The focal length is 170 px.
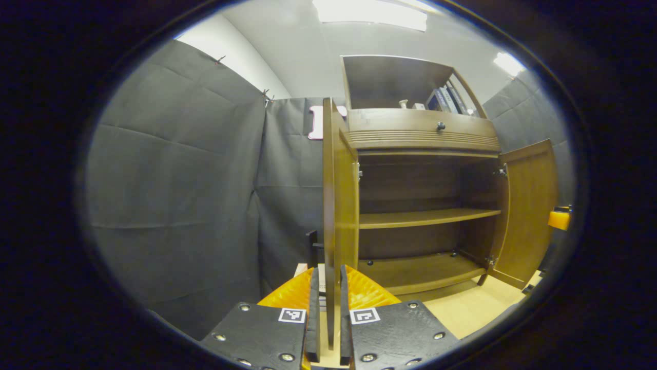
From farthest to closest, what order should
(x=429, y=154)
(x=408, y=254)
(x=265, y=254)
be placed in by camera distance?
(x=265, y=254) > (x=408, y=254) > (x=429, y=154)

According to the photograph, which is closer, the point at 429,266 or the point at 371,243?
the point at 429,266

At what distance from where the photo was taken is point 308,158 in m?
1.10

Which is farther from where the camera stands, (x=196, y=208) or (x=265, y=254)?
(x=265, y=254)

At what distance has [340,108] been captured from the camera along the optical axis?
3.912 feet

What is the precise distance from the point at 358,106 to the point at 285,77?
7.036 feet

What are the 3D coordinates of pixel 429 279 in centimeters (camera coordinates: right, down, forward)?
(40.0, 41.1, 45.5)

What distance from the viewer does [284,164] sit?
3.481 feet

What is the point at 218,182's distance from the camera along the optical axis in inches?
27.73

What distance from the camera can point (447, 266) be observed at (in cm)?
50.9

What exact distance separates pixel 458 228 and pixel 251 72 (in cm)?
260.0

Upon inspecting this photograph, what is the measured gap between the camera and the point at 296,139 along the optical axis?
3.688 feet

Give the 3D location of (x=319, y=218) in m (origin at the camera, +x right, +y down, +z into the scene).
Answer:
(-0.056, 0.229, 1.024)

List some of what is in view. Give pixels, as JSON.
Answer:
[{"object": "pale box", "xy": [302, 268]}]

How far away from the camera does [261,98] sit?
45.14 inches

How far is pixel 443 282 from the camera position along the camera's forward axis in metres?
0.41

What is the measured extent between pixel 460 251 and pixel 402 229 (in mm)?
397

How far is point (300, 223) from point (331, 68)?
2465mm
